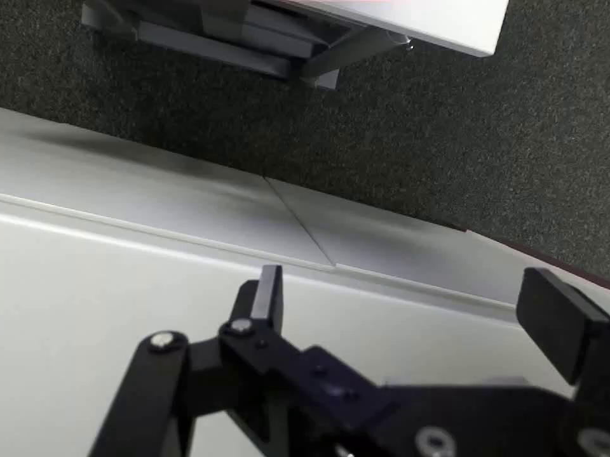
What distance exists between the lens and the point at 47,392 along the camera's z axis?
1.080 ft

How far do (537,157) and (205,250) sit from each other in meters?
1.420

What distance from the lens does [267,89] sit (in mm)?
1335

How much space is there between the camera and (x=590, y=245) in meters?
1.600

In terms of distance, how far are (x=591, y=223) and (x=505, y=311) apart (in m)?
1.417

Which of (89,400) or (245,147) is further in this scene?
(245,147)

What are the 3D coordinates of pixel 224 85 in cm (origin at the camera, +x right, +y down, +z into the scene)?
(-22.5, -40.3, 132.1)

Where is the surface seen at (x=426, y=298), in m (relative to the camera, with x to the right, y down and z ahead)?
(0.104, 0.059, 0.394)

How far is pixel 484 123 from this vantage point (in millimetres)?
1423

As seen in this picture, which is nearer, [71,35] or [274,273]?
[274,273]

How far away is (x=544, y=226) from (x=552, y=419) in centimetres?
164.4

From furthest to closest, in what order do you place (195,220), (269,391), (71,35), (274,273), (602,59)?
(602,59) → (71,35) → (195,220) → (274,273) → (269,391)

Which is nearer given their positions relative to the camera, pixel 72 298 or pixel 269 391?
pixel 269 391

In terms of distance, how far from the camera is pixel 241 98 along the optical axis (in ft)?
4.386

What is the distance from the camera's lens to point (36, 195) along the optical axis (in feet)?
1.144

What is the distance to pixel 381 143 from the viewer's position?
140.4 cm

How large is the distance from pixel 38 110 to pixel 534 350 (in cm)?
133.5

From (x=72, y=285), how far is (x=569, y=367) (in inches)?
11.50

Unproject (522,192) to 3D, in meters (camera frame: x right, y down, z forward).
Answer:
(0.713, -0.118, 1.503)

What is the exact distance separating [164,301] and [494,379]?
28.8 centimetres

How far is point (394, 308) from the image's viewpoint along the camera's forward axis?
0.371 meters

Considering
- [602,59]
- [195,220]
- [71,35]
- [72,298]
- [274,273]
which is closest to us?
[274,273]

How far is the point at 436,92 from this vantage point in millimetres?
1380
